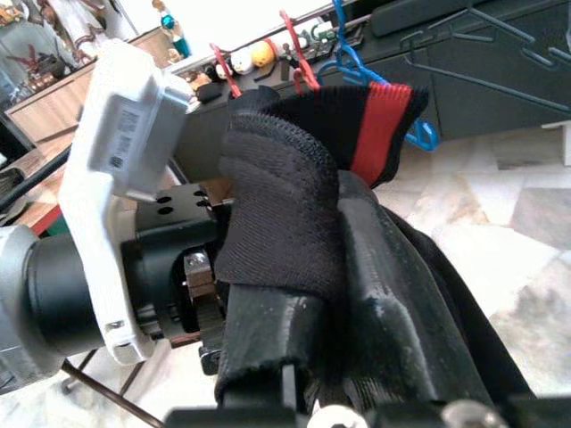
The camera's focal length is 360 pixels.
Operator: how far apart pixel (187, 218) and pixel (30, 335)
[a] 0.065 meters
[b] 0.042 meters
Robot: a
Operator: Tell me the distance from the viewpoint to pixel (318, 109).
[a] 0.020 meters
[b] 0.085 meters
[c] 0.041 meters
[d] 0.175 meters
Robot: b
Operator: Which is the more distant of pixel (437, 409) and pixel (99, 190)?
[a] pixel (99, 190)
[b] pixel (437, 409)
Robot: a
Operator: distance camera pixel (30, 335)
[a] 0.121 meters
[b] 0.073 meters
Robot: a
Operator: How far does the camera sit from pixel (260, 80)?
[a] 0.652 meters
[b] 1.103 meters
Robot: b
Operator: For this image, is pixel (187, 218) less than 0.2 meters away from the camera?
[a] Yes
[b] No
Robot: a
